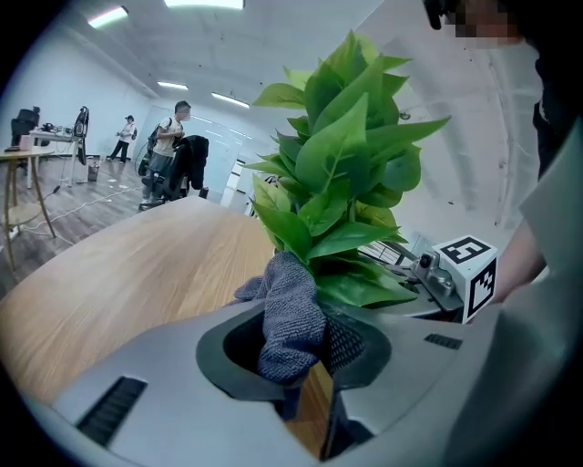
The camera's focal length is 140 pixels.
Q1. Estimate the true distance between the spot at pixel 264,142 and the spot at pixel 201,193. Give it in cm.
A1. 289.6 cm

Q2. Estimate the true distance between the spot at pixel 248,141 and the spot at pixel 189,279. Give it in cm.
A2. 551.6 cm

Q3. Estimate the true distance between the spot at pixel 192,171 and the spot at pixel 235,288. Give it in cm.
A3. 178.4 cm

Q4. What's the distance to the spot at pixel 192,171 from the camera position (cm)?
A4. 135.2 cm

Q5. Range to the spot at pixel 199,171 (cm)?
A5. 143.9 cm

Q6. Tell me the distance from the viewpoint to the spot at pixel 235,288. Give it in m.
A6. 0.196 m

